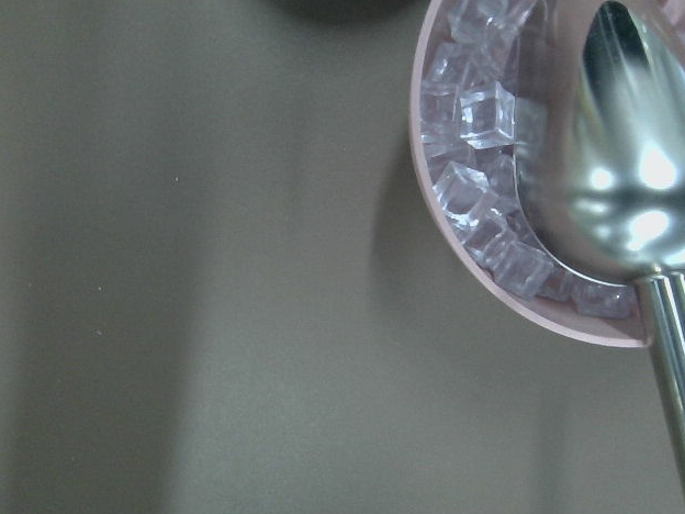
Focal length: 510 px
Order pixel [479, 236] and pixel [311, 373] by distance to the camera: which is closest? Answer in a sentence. Measured from the camera, the closer of pixel [479, 236] and pixel [311, 373] is pixel [479, 236].
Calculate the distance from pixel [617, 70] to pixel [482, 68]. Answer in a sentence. Measured in 3D, the distance from pixel [617, 70] to pixel [482, 68] is 5.8 centimeters.
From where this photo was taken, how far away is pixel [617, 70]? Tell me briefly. The depth at pixel [617, 70] is 22.0 centimeters.
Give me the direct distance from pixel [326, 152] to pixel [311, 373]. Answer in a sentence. The real-world distance between pixel [326, 152] and pixel [311, 373] is approximately 13.2 centimeters.
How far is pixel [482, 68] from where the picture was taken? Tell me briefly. The distance between the lens and pixel [482, 68] is 24.2 centimeters.
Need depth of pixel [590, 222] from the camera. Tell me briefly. The photo places pixel [590, 222] at a depth of 21.6 centimeters.
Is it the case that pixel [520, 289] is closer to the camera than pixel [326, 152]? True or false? true
